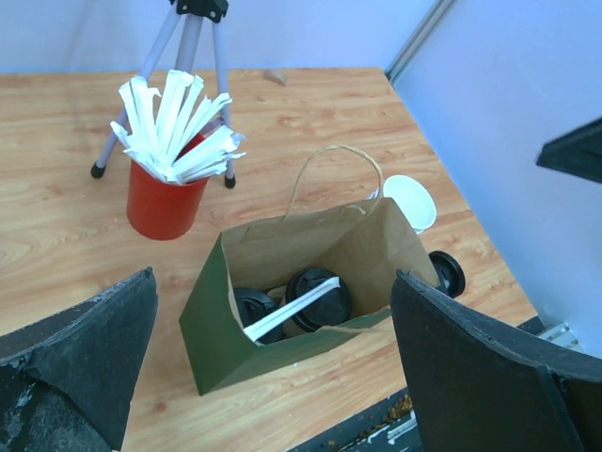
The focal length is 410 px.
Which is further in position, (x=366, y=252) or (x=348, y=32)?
(x=348, y=32)

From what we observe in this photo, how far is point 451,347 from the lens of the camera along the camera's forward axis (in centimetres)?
10.0

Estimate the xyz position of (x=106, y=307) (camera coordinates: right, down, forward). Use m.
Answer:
(-0.050, 0.021, 0.101)

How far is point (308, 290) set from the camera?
51.7 centimetres

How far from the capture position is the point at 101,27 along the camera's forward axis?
66.0 centimetres

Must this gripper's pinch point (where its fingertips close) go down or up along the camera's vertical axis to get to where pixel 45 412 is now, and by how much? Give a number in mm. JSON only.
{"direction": "down", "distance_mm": 17}

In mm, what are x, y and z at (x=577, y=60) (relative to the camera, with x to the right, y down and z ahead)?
(508, -305, 776)

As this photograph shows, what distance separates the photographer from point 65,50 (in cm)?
66.3

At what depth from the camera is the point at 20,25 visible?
23.55 inches

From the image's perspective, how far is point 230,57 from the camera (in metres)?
0.842

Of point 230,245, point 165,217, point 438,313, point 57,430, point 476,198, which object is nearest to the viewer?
point 57,430

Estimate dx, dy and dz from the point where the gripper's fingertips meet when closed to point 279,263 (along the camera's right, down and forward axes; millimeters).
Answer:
(-17, 28, 358)

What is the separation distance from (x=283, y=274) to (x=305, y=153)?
1.136 feet

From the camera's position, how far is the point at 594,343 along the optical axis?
0.839 meters

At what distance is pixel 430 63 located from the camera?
3.381 feet

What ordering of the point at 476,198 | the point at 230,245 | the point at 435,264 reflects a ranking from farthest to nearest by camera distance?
the point at 476,198
the point at 435,264
the point at 230,245

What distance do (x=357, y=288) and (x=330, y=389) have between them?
18.3 cm

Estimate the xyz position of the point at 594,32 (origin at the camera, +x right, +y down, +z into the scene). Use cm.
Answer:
(51.7, -34.2, 74.7)

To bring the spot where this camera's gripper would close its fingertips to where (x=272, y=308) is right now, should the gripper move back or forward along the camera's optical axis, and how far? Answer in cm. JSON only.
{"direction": "forward", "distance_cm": 33.4}

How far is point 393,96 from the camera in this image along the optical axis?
3.450 feet

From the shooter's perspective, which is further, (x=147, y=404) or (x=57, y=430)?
(x=147, y=404)

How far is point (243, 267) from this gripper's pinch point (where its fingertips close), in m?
0.323

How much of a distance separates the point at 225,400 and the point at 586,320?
74.3 centimetres

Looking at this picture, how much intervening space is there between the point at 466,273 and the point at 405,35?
601 mm

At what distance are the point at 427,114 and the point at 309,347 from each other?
80.5 centimetres

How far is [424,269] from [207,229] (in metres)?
0.360
